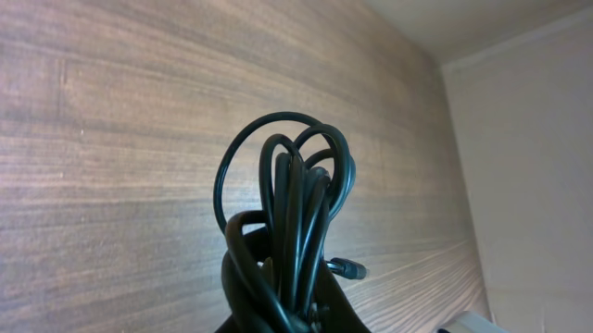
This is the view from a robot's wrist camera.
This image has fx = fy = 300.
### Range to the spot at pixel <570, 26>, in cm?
70.8cm.

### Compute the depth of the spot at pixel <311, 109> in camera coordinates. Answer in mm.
403mm.

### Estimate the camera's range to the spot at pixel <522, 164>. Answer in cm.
75.8cm.

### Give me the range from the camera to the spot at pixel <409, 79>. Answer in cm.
68.6cm.

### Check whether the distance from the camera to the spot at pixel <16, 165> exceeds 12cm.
Yes.

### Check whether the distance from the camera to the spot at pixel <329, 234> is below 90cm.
Yes.

